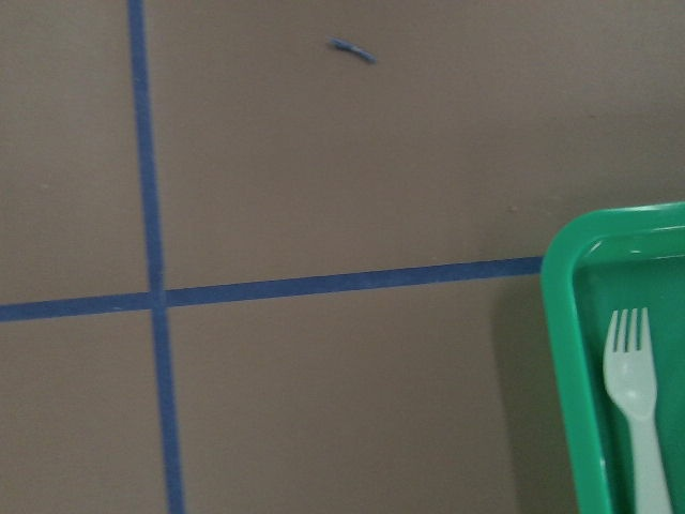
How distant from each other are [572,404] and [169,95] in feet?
0.908

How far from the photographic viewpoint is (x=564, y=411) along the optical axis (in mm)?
234

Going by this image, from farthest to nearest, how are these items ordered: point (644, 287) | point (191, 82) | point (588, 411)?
1. point (191, 82)
2. point (644, 287)
3. point (588, 411)

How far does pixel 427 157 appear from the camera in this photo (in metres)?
0.285

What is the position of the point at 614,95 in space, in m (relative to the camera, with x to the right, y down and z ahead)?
(0.155, -0.093, 0.283)

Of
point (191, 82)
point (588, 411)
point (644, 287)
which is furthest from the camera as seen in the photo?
point (191, 82)

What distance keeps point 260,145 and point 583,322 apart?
0.674 feet

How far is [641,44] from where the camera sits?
0.935ft

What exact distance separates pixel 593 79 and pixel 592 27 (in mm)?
32

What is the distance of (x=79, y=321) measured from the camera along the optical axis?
0.941 ft

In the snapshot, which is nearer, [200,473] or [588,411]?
[588,411]

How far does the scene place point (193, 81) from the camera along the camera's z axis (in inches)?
11.76

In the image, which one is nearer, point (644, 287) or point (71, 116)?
point (644, 287)

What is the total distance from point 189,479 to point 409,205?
7.68 inches

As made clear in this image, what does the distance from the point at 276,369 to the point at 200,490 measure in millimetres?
78

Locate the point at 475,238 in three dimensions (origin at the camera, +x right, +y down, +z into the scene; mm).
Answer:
(74, -12, 278)

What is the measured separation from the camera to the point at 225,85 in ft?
0.975

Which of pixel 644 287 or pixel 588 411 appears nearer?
pixel 588 411

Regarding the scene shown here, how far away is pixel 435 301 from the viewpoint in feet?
0.906

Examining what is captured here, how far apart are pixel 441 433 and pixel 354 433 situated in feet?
0.153

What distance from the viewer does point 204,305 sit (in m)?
0.284

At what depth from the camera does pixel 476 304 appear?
275 millimetres

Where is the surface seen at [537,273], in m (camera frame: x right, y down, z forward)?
(0.107, 0.008, 0.275)
